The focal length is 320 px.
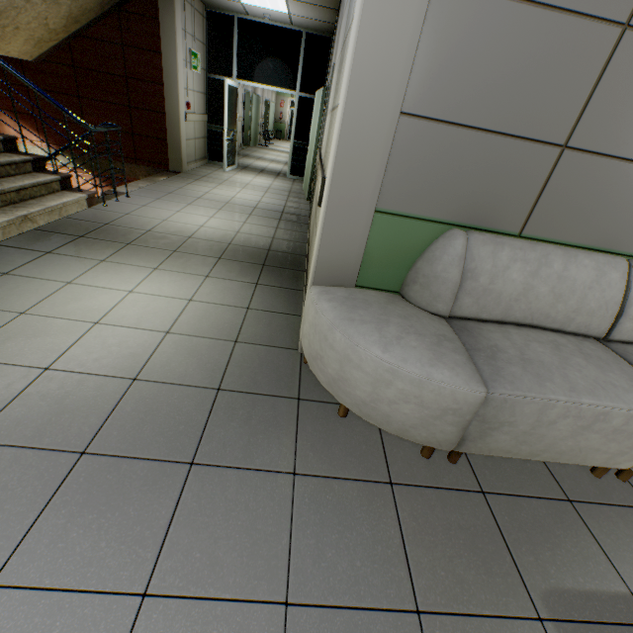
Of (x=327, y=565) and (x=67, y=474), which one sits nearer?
(x=327, y=565)

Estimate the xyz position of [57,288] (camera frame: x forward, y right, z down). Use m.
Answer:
(2.58, -2.11, -0.23)

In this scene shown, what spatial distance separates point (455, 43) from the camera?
4.88 ft

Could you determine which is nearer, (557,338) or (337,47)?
(557,338)

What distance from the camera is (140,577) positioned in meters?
1.15

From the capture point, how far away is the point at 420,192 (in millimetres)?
1834

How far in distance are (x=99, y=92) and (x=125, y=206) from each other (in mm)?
3911

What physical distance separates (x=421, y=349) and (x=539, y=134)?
132 centimetres

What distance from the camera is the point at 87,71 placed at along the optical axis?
6.30 metres

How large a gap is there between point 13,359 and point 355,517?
214 cm

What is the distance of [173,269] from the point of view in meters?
3.20

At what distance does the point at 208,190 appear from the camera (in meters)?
6.25

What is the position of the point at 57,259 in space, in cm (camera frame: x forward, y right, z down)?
(297, -243, -53)

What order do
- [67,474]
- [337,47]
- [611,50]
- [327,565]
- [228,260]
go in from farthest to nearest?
1. [337,47]
2. [228,260]
3. [611,50]
4. [67,474]
5. [327,565]

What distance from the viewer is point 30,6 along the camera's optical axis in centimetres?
475

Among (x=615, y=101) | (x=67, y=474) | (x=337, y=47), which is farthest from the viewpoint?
(x=337, y=47)

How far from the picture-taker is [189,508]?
1.36 meters

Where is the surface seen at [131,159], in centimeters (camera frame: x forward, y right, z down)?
(713, -418, -353)

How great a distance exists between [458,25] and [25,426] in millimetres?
2802

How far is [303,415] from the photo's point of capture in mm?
1896

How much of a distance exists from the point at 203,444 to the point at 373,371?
37.4 inches

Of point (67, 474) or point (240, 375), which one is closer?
point (67, 474)

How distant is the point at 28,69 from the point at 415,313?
9120mm
